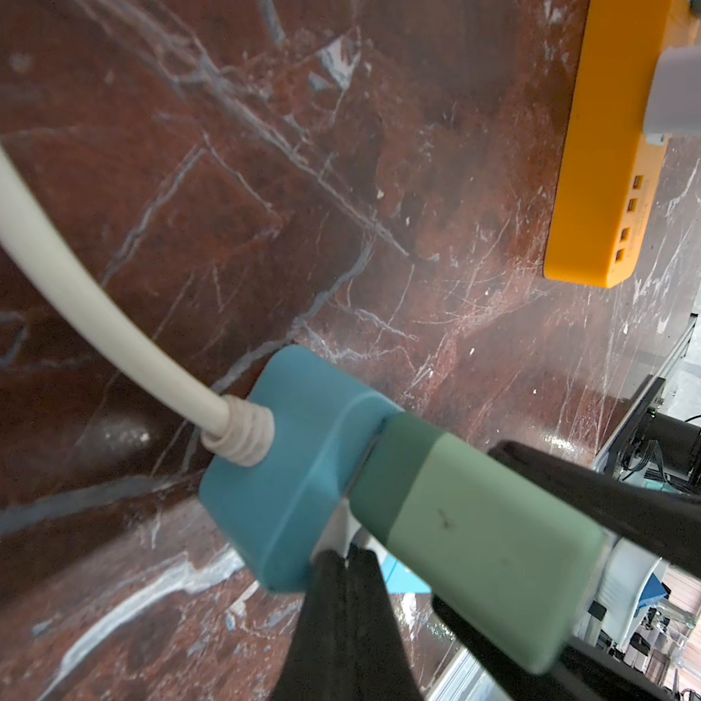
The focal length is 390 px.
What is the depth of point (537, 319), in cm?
22.3
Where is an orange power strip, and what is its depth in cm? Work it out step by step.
Location: (612, 164)
Edge pixels: (567, 130), (666, 148)
Size in pixels = sqrt((666 - 567)^2 + (148 - 130)^2) = 101 px
Real size: about 4.7 cm
Distance = focal length * real size / size in pixels = 390 * 4.7 / 101 = 18.1 cm
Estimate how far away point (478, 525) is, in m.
0.071
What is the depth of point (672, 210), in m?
0.374
